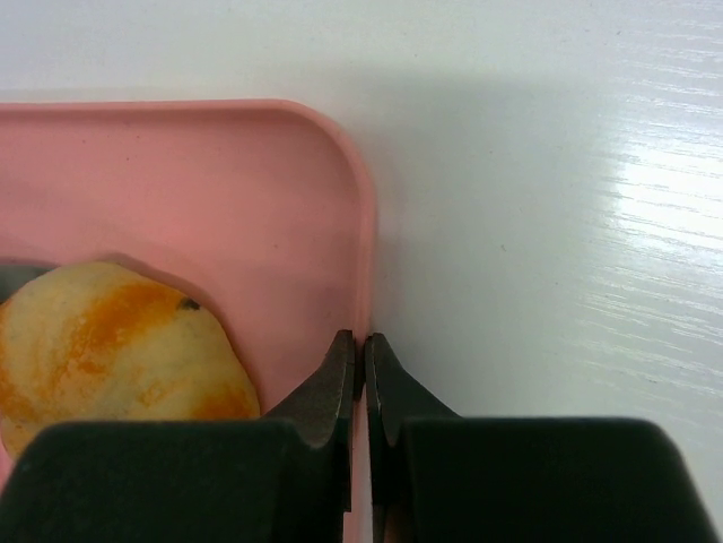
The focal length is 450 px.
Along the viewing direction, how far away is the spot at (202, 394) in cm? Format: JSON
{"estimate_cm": 13.5}

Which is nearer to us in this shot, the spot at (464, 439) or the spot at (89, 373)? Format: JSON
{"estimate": "spot at (464, 439)"}

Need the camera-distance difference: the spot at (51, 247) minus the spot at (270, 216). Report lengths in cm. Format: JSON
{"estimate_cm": 2.9}

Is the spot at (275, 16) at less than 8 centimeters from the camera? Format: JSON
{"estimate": false}

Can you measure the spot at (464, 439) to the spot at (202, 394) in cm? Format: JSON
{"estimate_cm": 12.0}

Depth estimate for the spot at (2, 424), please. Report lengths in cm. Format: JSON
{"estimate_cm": 14.3}

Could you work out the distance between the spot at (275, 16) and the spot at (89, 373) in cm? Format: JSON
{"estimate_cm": 12.6}

